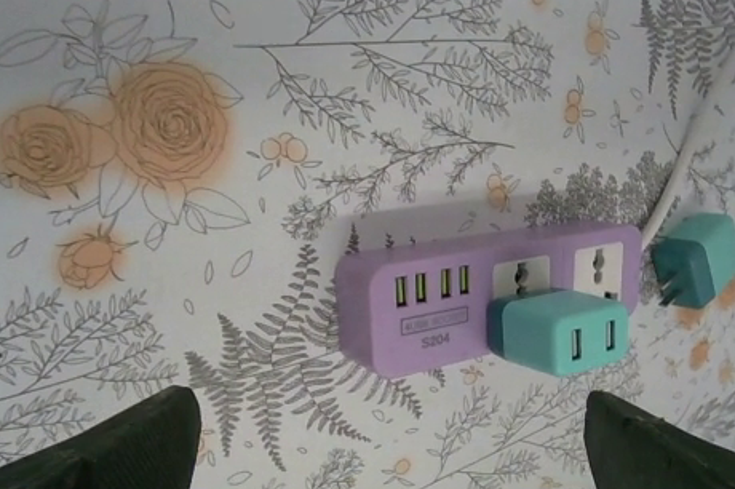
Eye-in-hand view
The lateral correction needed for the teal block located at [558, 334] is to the right.
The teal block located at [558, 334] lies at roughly twenty-four centimetres from the camera.
